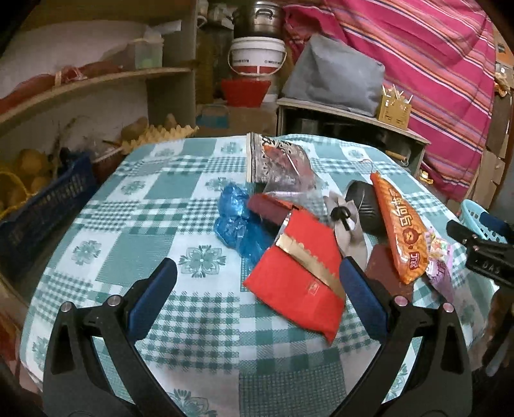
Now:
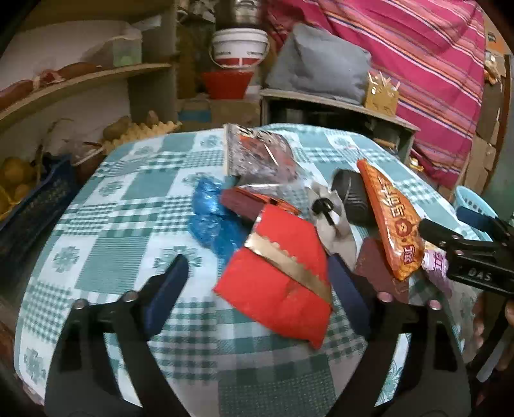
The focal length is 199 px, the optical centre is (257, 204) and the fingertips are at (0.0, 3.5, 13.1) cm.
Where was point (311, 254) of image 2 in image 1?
[330, 255]
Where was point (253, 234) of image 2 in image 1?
[282, 234]
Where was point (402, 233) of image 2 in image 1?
[409, 241]
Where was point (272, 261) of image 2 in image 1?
[298, 259]
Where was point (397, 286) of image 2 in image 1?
[403, 289]
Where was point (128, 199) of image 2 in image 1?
[151, 198]
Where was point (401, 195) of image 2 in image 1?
[409, 207]
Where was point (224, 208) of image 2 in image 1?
[249, 212]
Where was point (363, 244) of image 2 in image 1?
[373, 250]
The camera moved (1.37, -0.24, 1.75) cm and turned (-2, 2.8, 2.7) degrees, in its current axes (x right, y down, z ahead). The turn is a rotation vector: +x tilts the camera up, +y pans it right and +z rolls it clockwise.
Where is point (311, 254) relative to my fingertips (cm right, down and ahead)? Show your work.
Same point in image 1: (330, 255)
Lens distortion: too large to triangulate
Estimated depth ≈ 12.7 cm
Right of the camera ≈ 3.7 cm
Down from the camera ≈ 3.4 cm
Offset = (right, down, depth) − fingertips = (3.7, 3.4, 12.7) − (0.0, 3.5, 13.1) = (3.7, -0.1, -0.4) cm
Between the fingers? maybe
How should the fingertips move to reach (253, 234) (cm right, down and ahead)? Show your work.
Same point in image 1: (282, 234)
Lens distortion: small
Corrected for the turn = (282, 234) rotated by (2, -2.8, -2.7) degrees = (273, 226)
Shift in x = 273 − 253 = 20 px
Pixels from centre = 273 − 257 = 16 px
Depth = (focal length × move right − pixels from centre × move ahead) / shift = (199 × 1.37 − 16 × 1.75) / 20 = (272.63 − 28) / 20 = 244.63 / 20 = 12.2 cm
Right of the camera = (x − centre x) × depth / focal length = (253 − 257) × 12.2 / 199 = -0.2 cm
Down from the camera = (y − centre y) × depth / focal length = (234 − 204) × 12.2 / 199 = 1.8 cm
Offset = (right, down, depth) − fingertips = (-0.2, 1.8, 12.2) − (0.0, 3.5, 13.1) = (-0.2, -1.7, -0.9) cm
Between the fingers? no
